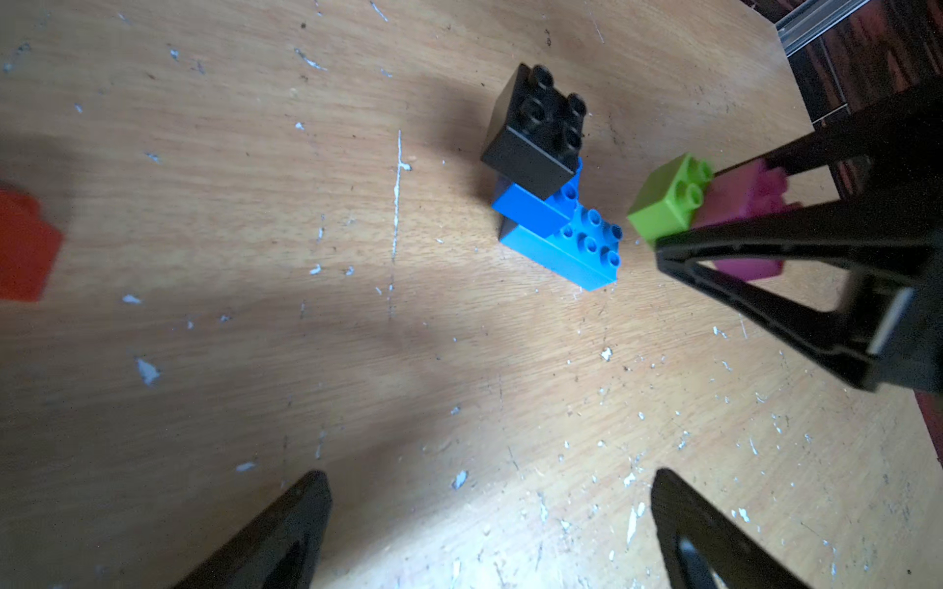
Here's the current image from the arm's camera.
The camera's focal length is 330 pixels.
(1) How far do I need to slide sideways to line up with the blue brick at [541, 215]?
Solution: 2.6 cm right, more or less.
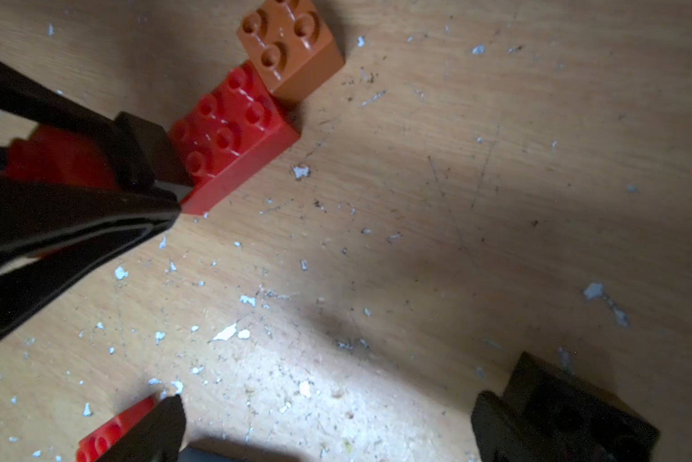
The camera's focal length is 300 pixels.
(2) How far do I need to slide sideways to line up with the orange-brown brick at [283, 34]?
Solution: 1.6 cm left, more or less.
